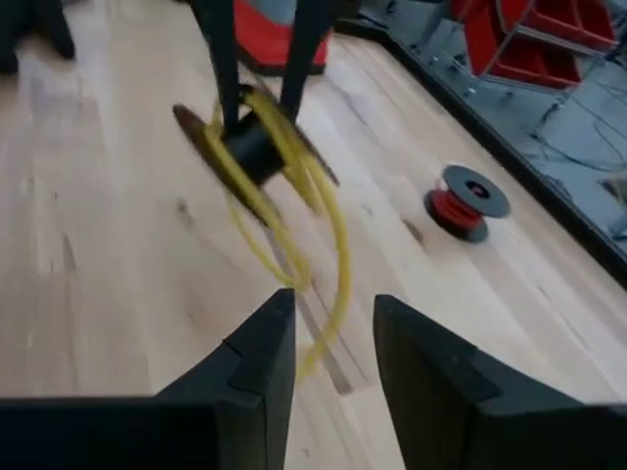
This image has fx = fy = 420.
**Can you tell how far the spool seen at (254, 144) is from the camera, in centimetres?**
Looks like 15.8cm.

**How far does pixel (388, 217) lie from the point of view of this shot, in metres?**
Its depth is about 0.357m.

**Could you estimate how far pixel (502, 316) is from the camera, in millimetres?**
It's roughly 323mm from the lens.

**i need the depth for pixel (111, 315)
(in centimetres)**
Its depth is about 20.6cm.

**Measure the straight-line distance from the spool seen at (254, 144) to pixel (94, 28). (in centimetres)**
It's about 33.9cm.

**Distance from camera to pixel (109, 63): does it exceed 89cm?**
no

